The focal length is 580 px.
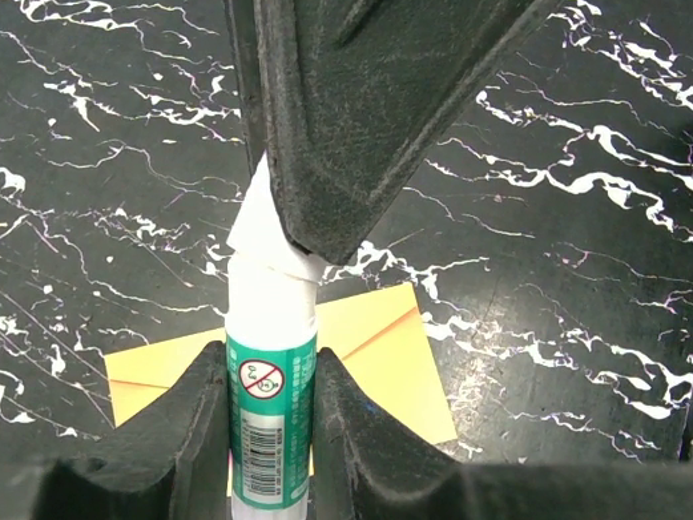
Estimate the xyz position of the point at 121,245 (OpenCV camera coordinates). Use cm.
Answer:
(-16.5, -1.1, 40.6)

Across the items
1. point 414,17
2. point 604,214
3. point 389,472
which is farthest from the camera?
point 604,214

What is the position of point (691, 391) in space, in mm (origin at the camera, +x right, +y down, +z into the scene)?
(235, 91, 417)

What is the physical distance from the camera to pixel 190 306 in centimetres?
39.8

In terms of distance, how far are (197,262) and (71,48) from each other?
21.6 centimetres

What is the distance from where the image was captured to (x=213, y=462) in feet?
0.315

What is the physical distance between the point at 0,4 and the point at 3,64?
6.0 cm

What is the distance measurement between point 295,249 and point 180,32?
16.72 inches

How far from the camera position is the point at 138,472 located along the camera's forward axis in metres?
0.065

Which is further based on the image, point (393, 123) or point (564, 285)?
point (564, 285)

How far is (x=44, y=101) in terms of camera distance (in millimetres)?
436

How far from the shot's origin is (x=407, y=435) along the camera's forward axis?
88mm

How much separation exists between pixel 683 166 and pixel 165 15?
0.427m

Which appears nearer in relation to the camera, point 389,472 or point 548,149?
point 389,472

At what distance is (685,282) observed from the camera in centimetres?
44.1

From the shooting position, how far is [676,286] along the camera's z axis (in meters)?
0.439

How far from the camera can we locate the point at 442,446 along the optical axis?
385mm

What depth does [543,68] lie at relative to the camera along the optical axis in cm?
48.8

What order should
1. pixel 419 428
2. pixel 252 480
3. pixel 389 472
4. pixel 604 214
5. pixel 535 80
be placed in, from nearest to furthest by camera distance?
1. pixel 389 472
2. pixel 252 480
3. pixel 419 428
4. pixel 604 214
5. pixel 535 80

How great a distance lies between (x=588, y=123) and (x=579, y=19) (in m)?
0.097

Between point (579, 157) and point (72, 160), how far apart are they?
389 mm

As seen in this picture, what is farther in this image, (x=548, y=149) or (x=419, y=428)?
(x=548, y=149)

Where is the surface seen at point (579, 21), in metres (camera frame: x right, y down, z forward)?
(0.190, -0.196, 0.506)
